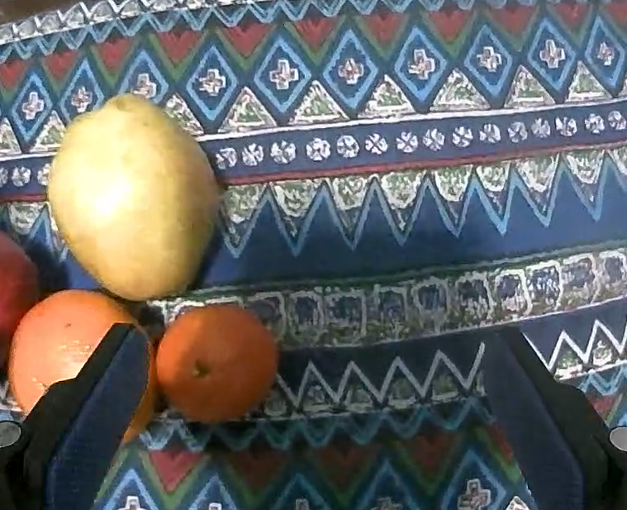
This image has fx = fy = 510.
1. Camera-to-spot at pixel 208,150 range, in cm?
24.2 centimetres
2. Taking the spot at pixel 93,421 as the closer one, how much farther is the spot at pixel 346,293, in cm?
13.5 centimetres
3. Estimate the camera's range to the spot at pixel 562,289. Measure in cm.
21.0 centimetres
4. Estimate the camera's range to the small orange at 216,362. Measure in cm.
17.5 centimetres
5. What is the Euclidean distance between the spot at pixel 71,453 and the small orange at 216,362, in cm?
9.9 centimetres
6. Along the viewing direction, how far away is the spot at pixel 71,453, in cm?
7.7 centimetres
